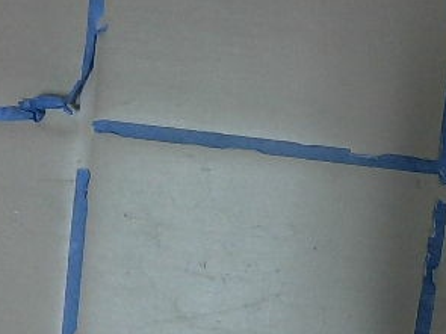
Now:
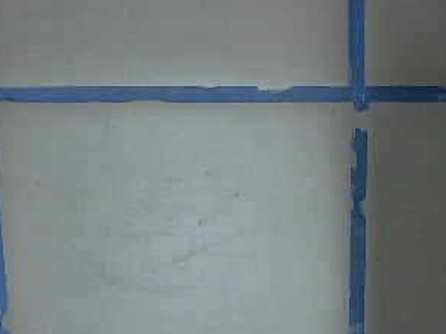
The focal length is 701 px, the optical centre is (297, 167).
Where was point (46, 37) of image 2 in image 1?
[158, 78]
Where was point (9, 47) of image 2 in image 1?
[121, 83]
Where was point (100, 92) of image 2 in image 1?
[201, 136]
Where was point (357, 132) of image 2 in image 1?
[439, 203]
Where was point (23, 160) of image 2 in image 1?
[116, 191]
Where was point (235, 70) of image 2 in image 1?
[331, 131]
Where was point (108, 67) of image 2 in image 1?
[212, 113]
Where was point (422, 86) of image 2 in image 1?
out of view
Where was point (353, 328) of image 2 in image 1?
out of view
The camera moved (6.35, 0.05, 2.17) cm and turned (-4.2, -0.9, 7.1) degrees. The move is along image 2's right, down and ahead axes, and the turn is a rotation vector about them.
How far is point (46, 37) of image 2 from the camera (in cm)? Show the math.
In image 1: (158, 78)
Lens distortion: small
Corrected for the turn = (158, 78) rotated by (4.2, 0.9, -7.1) degrees = (155, 43)
Parallax in x = 155 − 46 = 109 px
Pixels from centre = 155 − 297 = -142 px
Depth = (focal length × move right − pixels from centre × move ahead) ÷ parallax = (701 × 6.35 − (-142) × 2.17) ÷ 109 = (4451.35 − (-308.14)) ÷ 109 = 4759.49 ÷ 109 = 43.7 cm
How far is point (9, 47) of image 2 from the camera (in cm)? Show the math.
In image 1: (121, 83)
Lens distortion: small
Corrected for the turn = (121, 83) rotated by (4.2, 0.9, -7.1) degrees = (119, 53)
Parallax in x = 119 − 9 = 110 px
Pixels from centre = 119 − 297 = -178 px
Depth = (focal length × move right − pixels from centre × move ahead) ÷ parallax = (701 × 6.35 − (-178) × 2.17) ÷ 110 = (4451.35 − (-386.26)) ÷ 110 = 4837.61 ÷ 110 = 44.0 cm
